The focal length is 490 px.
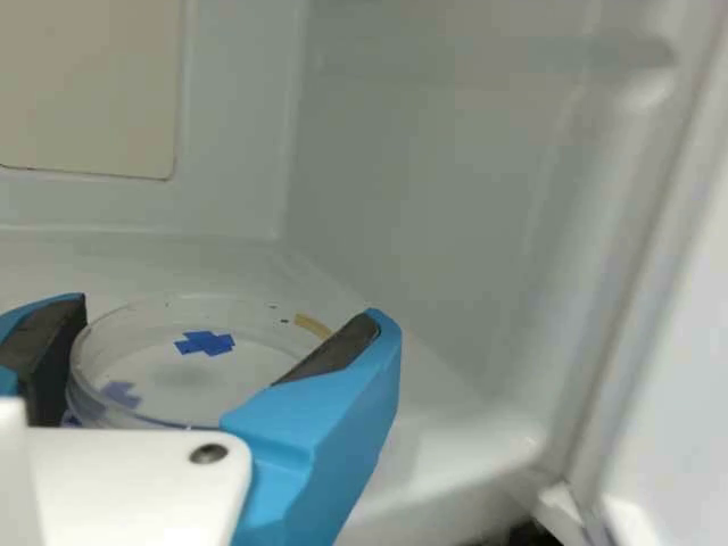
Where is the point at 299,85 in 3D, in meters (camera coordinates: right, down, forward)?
(-0.051, -0.139, 0.370)

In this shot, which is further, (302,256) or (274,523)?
(302,256)

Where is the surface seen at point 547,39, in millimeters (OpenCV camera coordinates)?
(69, -90, 193)

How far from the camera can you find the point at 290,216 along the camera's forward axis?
1.291ft

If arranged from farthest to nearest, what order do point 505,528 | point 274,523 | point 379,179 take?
point 379,179 > point 505,528 > point 274,523

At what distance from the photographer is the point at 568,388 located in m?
0.190

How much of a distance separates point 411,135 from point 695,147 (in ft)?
0.466

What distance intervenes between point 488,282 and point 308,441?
16.3 cm

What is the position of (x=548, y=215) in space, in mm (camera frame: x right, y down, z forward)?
(70, -22, 193)

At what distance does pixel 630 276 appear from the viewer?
170mm

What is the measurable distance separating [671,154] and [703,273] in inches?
1.57

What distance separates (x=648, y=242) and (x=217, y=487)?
156 mm

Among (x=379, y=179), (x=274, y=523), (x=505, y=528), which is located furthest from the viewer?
(x=379, y=179)

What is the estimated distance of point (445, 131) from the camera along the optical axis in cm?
24.4

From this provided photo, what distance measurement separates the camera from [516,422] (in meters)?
0.203

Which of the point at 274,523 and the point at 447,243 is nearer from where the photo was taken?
the point at 274,523

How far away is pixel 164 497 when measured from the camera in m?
0.058

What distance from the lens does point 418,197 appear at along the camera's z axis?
0.860ft

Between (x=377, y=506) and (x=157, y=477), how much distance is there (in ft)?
0.366

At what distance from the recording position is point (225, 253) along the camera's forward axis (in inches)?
14.08

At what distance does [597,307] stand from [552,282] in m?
0.020

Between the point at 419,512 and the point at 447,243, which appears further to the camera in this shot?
the point at 447,243

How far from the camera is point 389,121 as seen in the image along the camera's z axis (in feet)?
0.927
